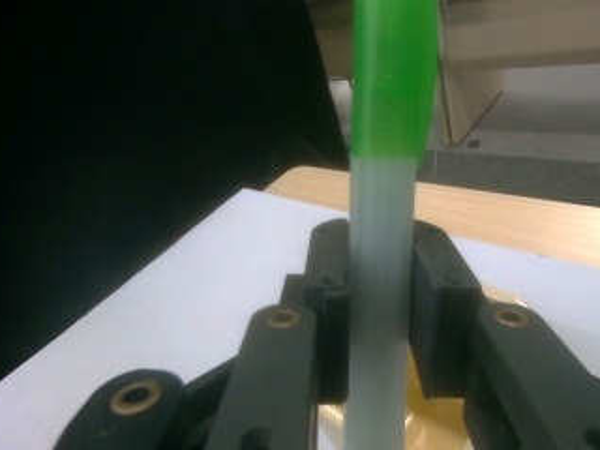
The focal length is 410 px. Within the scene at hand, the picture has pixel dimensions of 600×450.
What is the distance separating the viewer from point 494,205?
1.327 feet

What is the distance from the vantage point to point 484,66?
140.9cm

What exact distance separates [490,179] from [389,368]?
1.582 metres

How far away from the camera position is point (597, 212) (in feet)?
1.141

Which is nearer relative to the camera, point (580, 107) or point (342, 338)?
point (342, 338)

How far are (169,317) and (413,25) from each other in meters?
0.389

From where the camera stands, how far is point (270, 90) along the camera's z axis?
1102 mm

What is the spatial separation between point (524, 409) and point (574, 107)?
206.2cm

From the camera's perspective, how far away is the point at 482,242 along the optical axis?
0.343 meters

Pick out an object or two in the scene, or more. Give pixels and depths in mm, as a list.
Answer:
- marker (383,233): 84 mm

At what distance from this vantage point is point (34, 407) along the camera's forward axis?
1.241ft

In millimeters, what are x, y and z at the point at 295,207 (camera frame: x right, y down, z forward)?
(-4, -21, 494)

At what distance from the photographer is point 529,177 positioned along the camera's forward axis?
141.5 centimetres

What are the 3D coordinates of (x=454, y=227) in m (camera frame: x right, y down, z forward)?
(0.156, 0.003, 0.398)

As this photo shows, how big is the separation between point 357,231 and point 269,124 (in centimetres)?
108.3

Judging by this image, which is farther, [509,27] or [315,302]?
[509,27]

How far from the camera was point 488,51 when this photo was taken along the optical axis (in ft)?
4.445

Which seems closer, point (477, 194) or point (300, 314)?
point (300, 314)
